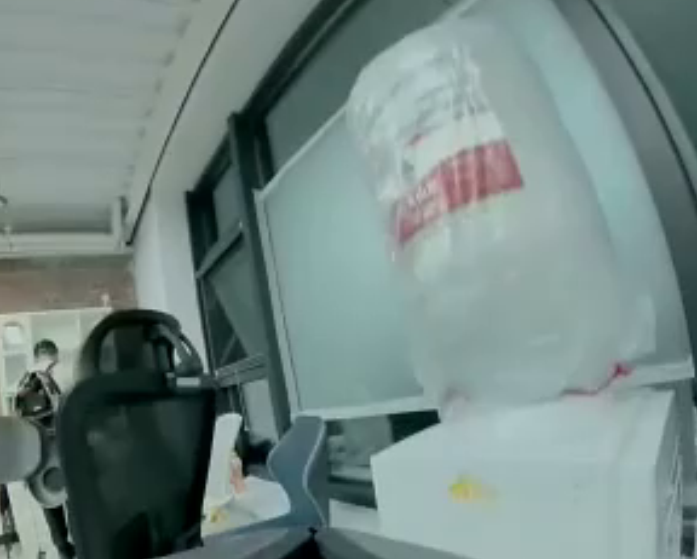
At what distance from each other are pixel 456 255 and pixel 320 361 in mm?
1360

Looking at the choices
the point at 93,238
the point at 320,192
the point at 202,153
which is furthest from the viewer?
the point at 93,238

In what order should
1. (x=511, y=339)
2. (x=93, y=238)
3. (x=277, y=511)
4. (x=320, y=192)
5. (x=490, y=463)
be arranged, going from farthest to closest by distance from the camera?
(x=93, y=238)
(x=320, y=192)
(x=277, y=511)
(x=511, y=339)
(x=490, y=463)

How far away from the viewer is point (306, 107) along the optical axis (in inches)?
73.01

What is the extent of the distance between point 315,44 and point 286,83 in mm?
295

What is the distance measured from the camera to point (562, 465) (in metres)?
0.236

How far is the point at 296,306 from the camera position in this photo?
1.785 metres

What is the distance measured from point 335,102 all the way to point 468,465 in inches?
67.37

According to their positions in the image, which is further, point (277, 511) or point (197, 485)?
point (277, 511)

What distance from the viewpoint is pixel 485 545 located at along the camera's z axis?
0.272 m

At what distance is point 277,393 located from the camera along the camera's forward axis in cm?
176.9

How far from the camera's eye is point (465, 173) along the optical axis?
1.193 ft

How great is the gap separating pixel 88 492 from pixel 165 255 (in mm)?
2478

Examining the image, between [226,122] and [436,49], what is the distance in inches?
85.53

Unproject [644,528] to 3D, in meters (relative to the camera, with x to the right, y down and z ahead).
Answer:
(0.217, 0.163, 0.181)

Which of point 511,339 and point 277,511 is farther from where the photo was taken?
point 277,511

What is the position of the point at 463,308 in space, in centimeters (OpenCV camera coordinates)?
(12.0, 2.8, 37.4)

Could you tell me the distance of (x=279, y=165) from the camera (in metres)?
2.045

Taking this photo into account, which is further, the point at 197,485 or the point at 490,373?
the point at 197,485

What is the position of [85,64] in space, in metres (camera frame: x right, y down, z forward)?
(-1.447, -1.309, 1.720)

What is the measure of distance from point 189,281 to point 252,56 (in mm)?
1619

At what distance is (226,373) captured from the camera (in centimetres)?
232.0

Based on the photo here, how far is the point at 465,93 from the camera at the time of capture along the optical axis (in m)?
0.374
